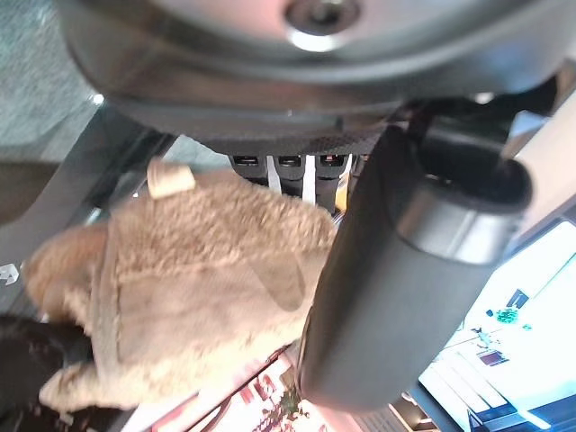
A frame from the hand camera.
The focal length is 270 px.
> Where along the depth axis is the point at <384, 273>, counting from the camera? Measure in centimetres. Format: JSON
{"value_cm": 6.2}
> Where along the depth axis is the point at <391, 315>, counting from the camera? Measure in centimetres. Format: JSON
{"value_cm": 6.6}
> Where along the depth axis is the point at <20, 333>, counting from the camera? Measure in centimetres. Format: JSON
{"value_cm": 14.8}
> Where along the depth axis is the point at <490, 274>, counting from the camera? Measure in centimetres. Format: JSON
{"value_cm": 6.0}
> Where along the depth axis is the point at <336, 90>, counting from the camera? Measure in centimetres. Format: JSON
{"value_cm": 5.1}
